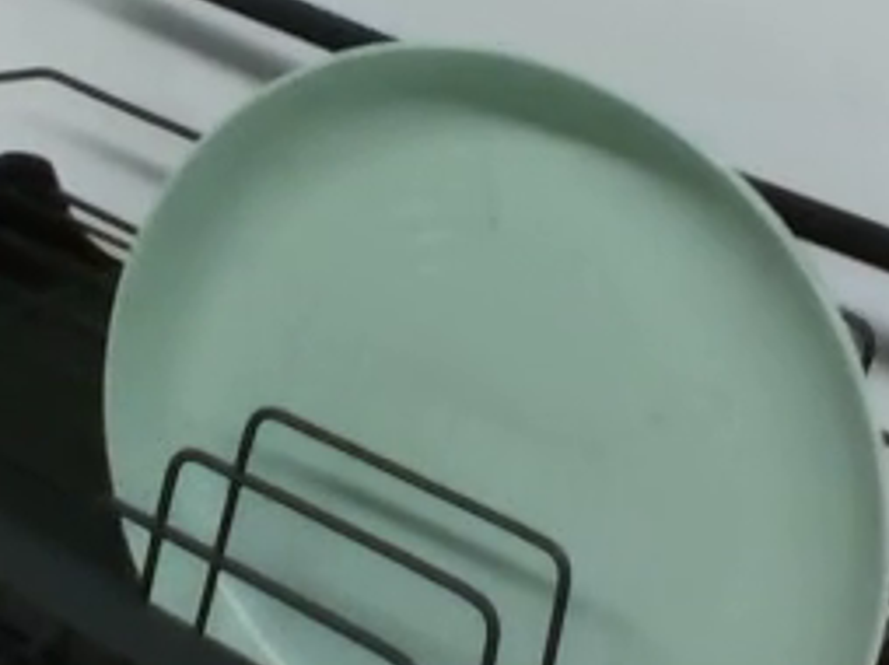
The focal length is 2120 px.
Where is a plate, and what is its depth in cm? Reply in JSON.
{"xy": [533, 351], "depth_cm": 45.9}
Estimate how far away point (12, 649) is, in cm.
51.2
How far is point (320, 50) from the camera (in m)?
0.701
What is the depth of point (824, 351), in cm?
42.3
